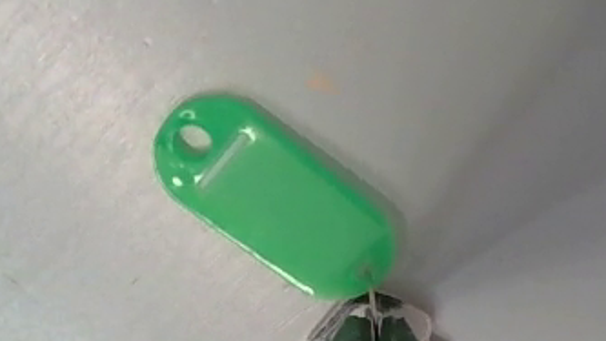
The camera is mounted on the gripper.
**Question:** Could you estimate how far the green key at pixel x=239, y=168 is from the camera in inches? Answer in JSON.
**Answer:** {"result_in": 5.5}

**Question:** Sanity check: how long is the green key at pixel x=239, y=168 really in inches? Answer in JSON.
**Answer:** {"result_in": 2.0}

